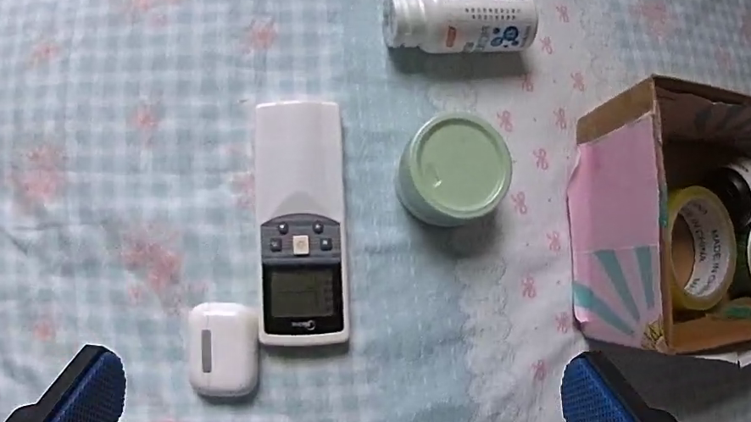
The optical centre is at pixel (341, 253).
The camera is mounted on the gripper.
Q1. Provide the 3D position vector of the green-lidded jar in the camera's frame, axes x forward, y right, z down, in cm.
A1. (33.2, 7.0, -1.9)

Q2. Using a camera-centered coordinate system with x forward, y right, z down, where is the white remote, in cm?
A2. (33.9, -2.8, 1.0)

